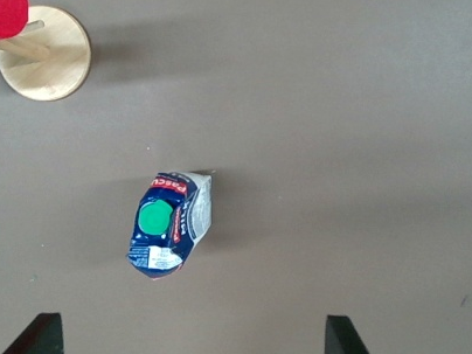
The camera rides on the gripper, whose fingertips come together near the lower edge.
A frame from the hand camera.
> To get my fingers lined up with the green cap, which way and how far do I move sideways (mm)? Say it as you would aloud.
Left by fifty-seven millimetres
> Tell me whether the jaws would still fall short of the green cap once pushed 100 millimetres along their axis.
Yes
